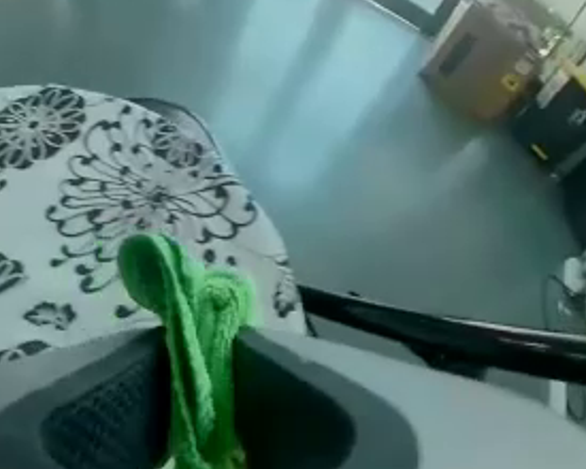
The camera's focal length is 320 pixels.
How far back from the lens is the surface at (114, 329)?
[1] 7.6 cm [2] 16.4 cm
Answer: 2
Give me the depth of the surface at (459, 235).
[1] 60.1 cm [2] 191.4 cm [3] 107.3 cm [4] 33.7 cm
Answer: 3
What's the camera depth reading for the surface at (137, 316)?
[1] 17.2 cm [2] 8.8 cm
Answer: 1
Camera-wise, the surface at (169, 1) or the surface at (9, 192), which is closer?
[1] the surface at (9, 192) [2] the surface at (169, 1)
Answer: 1
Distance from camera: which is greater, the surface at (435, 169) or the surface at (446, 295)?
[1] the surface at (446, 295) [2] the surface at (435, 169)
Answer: 2
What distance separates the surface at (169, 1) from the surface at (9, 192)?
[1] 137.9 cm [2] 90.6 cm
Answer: 1
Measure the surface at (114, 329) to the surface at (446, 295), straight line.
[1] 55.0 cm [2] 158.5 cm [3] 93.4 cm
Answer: 3
